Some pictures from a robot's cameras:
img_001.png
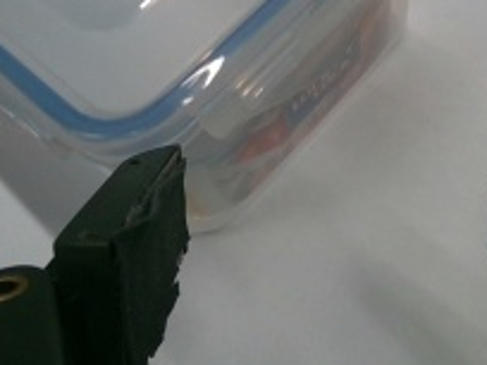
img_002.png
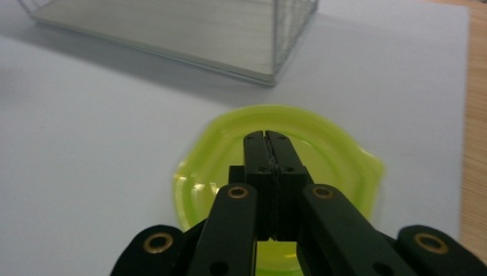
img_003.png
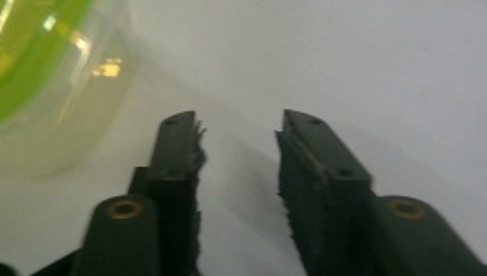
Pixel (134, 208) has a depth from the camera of 0.070 m.
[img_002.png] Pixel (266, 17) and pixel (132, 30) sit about 0.172 m from each other.
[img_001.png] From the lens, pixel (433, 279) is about 0.144 m away.
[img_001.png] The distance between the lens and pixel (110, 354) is 0.074 m.
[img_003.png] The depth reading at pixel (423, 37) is 0.141 m.
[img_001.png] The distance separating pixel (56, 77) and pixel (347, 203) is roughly 0.090 m.
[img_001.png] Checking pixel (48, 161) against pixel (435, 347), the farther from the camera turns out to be pixel (48, 161).
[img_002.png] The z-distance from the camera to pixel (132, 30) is 0.320 m.
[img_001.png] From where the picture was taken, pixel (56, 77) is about 0.123 m away.
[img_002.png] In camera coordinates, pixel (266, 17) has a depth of 0.312 m.
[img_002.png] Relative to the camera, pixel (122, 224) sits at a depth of 0.193 m.
